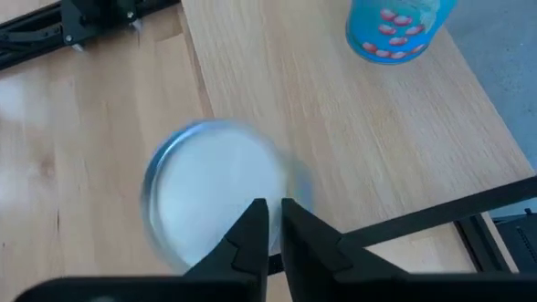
If I want the fingers aimed exactly at the blue can near [392, 26], how do I shift them without going forward? Tell me briefly.
Approximately 0.086 meters to the right and 0.072 meters up.

How far forward of the tool tip is the blue can near [392, 26], along the tool axis? Tell me briefly.
About 0.114 meters.

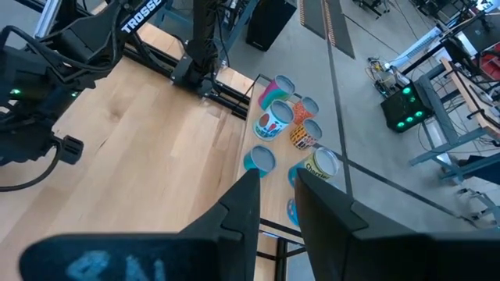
How far forward of the tool tip is the blue can near [259, 159], along the tool axis? Tell me briefly.
About 0.385 meters.

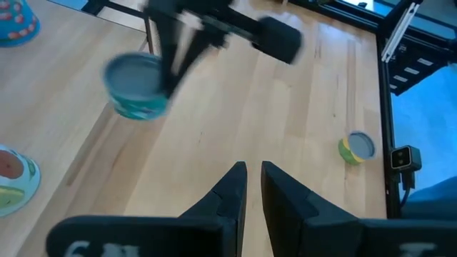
How far forward of the tool tip is the blue can near [19, 23], along the tool axis? Tell me briefly.
About 0.208 meters.

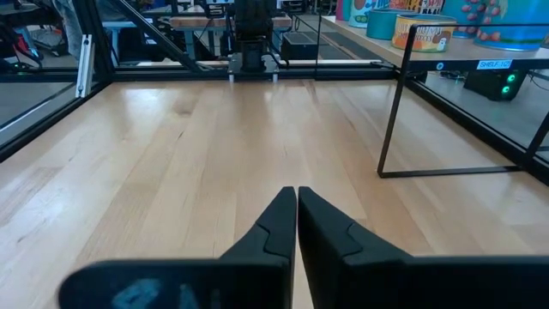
How far forward of the tool tip is the vegetable-print can near [469, 15], along the tool axis? Tell me briefly.
About 0.321 meters.

